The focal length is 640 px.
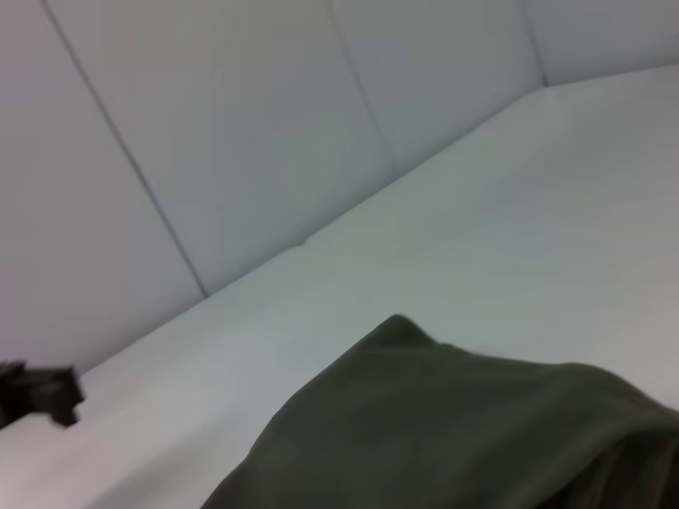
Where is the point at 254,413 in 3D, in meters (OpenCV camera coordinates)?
(-0.080, 0.137, 0.567)

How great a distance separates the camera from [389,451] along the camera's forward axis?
1.435 feet

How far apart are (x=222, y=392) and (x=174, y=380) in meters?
0.100

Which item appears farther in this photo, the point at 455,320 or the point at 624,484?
the point at 455,320

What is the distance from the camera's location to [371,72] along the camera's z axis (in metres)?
1.051

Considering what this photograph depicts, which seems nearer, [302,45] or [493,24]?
[302,45]

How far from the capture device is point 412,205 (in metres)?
0.922

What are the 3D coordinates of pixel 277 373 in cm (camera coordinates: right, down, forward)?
(-6.5, 11.2, 61.8)

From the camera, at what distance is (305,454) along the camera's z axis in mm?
471

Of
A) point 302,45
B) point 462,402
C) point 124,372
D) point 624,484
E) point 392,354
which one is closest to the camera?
point 624,484

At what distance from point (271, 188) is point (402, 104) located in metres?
0.283

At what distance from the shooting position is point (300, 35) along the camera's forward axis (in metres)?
0.977

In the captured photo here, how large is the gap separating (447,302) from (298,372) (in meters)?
0.154

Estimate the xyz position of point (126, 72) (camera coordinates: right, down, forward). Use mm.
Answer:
(-287, -243, 852)

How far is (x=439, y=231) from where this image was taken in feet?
2.557

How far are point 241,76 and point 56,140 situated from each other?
0.269 meters

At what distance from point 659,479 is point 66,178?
75.1cm

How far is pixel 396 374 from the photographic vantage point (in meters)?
0.513

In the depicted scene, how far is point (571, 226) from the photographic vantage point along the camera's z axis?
64.0 centimetres

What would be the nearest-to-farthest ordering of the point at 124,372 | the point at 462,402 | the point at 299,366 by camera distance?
the point at 462,402
the point at 299,366
the point at 124,372

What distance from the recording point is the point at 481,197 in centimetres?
82.9

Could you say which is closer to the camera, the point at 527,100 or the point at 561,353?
the point at 561,353

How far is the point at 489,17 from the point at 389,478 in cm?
96.1
